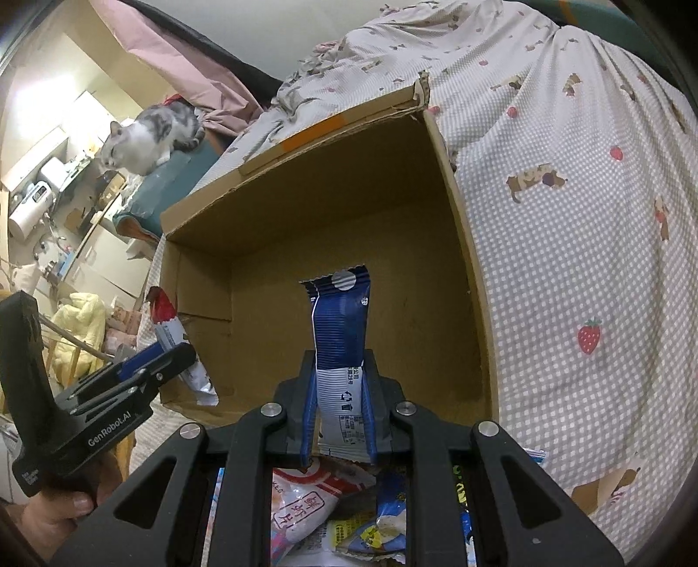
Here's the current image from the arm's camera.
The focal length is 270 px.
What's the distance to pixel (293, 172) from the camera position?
Approximately 176 mm
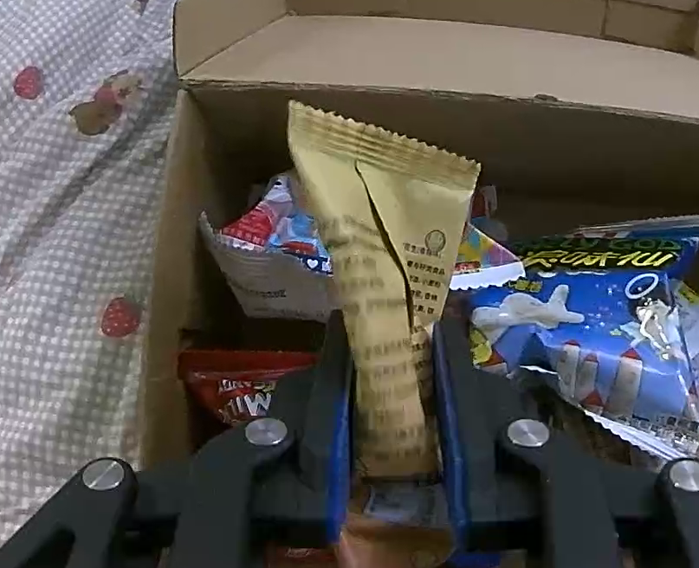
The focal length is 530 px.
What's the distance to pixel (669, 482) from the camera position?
Approximately 66 mm
